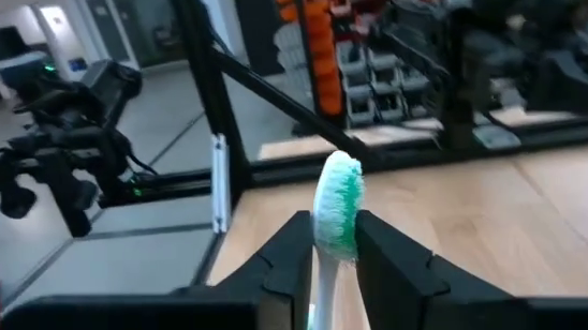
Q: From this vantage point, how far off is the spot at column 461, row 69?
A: 461 mm.
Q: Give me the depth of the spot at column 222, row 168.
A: 532 mm.
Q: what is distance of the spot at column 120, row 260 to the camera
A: 1832 mm.
